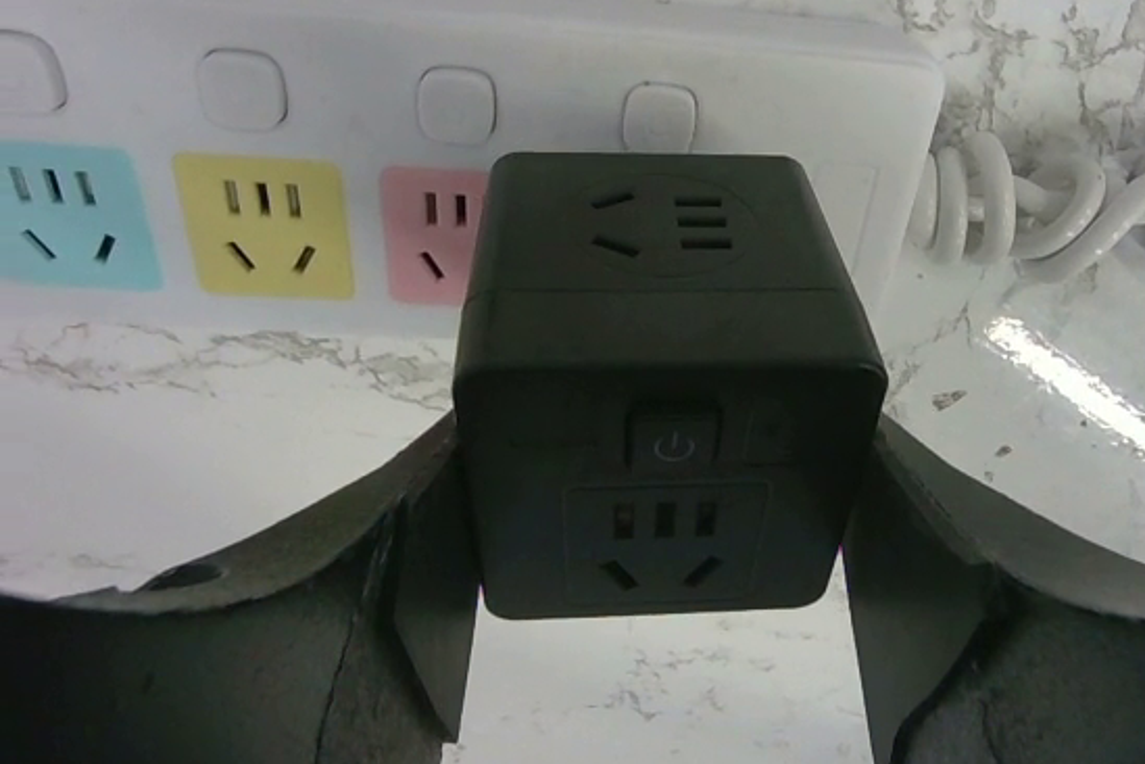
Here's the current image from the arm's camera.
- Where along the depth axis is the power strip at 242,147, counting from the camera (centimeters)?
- ~16.7 cm.
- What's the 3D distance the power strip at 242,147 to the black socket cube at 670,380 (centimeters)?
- ~11.7 cm.
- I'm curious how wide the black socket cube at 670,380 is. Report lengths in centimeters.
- ~5.7 cm.
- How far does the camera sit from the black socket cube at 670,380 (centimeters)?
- ~10.5 cm.
